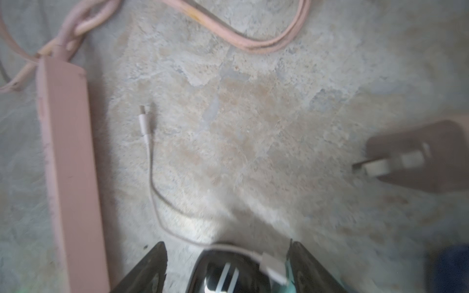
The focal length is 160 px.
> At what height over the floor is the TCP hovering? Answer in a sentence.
The tips are 1.3 inches up.
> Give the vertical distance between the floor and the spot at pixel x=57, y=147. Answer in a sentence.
It's 1.2 inches up.
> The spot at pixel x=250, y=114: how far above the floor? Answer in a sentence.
Its height is 0.0 inches.
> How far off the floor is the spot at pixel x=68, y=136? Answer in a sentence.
Its height is 0.9 inches.
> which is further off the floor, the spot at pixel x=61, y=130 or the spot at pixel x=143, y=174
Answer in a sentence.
The spot at pixel x=61, y=130 is higher.
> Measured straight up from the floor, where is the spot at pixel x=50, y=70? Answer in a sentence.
It's 1.2 inches up.
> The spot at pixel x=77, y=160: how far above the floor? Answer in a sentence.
It's 0.7 inches up.
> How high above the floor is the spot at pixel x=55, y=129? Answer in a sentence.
It's 1.2 inches up.
